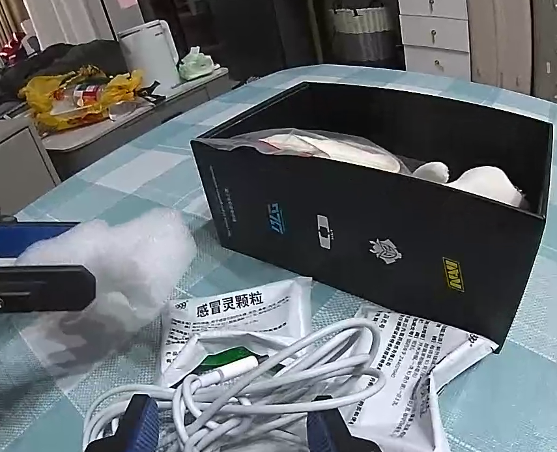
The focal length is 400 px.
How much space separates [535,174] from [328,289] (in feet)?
0.484

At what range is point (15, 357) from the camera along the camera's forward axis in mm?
196

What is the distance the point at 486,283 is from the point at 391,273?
0.046m

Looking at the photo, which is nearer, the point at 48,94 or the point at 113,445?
the point at 113,445

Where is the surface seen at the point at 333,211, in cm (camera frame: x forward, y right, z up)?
(18.0, 2.5, 0.7)

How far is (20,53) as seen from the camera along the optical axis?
3.201 metres

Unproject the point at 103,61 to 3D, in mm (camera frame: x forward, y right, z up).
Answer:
(1680, -795, 830)

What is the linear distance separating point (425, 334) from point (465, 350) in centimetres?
2.3

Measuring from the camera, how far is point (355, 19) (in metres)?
1.849

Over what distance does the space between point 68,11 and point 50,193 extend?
3.522m

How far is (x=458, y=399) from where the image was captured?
14.4cm

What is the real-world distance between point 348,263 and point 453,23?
73.80 inches

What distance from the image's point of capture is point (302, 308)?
0.183 metres

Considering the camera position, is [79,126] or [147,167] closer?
[147,167]

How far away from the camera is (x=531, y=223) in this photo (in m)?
0.122

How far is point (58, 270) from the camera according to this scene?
13.5cm

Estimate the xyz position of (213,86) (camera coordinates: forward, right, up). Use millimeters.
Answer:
(1160, -185, 430)

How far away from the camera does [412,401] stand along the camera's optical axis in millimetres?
140

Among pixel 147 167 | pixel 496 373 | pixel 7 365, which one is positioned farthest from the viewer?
pixel 147 167

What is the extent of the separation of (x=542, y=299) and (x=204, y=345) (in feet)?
0.591

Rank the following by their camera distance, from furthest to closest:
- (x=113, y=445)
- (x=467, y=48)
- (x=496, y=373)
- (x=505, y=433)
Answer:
(x=467, y=48) → (x=496, y=373) → (x=505, y=433) → (x=113, y=445)

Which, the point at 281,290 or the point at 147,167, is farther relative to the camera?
the point at 147,167

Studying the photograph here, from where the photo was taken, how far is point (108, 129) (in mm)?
919
